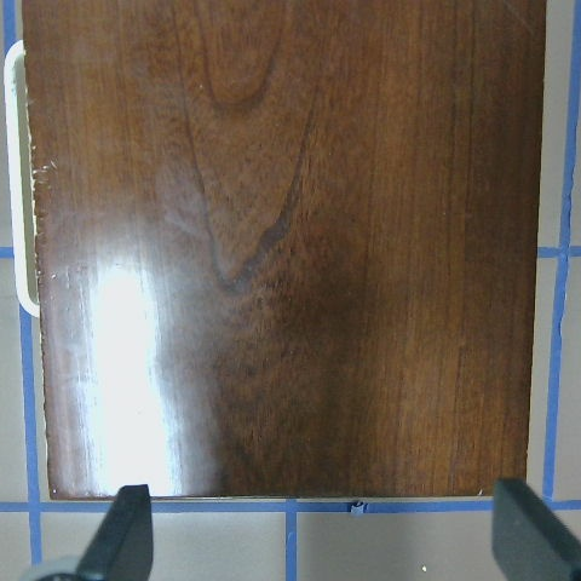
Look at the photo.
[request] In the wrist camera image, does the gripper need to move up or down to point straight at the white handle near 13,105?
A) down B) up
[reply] B)
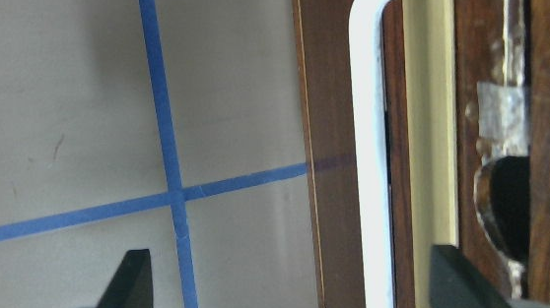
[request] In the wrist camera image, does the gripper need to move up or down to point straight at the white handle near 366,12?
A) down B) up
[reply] B)
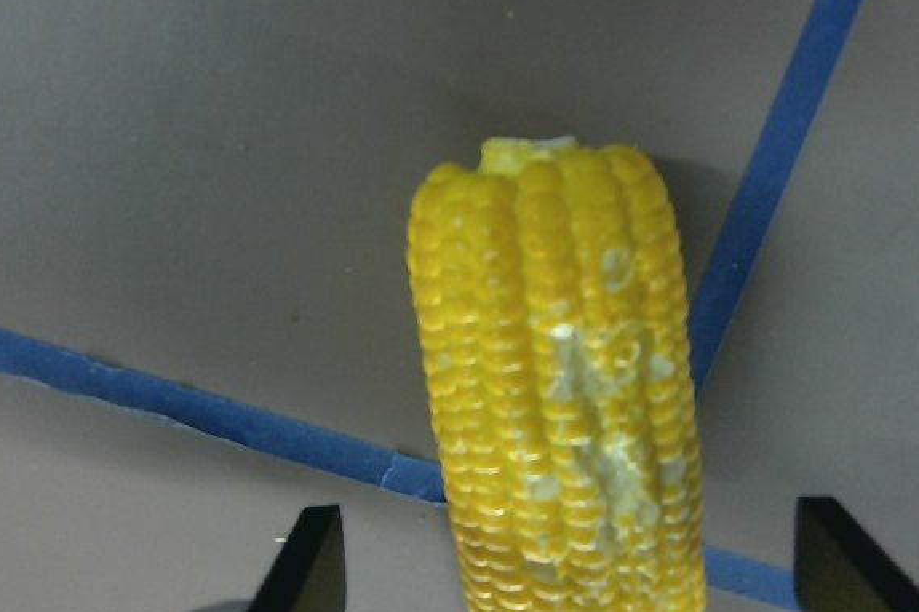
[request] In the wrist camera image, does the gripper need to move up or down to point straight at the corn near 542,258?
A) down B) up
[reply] B)
